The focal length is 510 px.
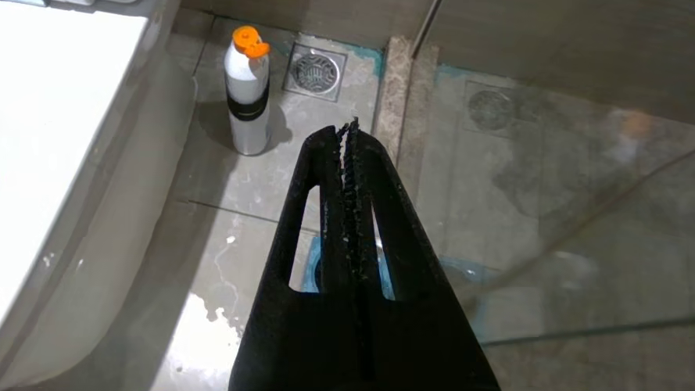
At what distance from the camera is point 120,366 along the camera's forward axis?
684 millimetres

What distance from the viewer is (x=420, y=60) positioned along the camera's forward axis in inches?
33.50

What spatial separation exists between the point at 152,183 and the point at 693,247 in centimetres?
84.7

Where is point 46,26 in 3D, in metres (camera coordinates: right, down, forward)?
(-0.258, -0.144, 0.399)

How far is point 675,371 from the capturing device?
2.635 ft

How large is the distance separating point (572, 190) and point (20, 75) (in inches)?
31.33

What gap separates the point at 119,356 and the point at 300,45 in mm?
582

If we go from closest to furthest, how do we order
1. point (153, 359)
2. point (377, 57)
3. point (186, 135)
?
point (153, 359), point (186, 135), point (377, 57)

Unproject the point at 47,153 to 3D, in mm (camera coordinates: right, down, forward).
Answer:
(-235, -32, 371)

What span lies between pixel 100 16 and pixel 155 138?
0.250 m

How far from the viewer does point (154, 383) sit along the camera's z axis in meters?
0.686

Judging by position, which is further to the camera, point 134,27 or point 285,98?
point 285,98

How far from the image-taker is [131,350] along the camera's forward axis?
0.691m

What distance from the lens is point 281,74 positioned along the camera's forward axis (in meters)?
0.868

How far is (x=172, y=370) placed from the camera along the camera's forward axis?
2.281 feet

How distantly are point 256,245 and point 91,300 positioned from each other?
250mm

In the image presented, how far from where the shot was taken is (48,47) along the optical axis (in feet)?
1.295

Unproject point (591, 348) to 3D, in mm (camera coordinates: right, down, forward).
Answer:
(347, 219, 785)

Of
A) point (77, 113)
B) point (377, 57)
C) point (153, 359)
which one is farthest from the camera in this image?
point (377, 57)

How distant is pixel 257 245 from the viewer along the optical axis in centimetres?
76.9

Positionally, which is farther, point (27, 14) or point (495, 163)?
point (495, 163)

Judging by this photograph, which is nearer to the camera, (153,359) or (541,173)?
(153,359)

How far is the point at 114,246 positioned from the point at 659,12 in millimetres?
770
